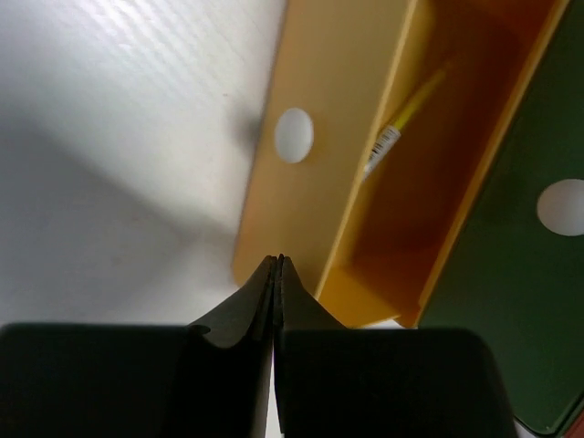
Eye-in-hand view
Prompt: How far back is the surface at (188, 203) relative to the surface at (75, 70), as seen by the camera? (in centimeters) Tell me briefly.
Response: Around 4.8 centimeters, I think.

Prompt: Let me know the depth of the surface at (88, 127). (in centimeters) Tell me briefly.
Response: I'd estimate 13.2 centimeters.

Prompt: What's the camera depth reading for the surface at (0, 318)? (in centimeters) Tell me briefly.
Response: The depth is 14.4 centimeters.

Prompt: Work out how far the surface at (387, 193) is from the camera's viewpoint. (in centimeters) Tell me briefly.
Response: 24.2 centimeters or so.

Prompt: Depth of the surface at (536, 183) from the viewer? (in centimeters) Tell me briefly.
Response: About 14.8 centimeters from the camera.

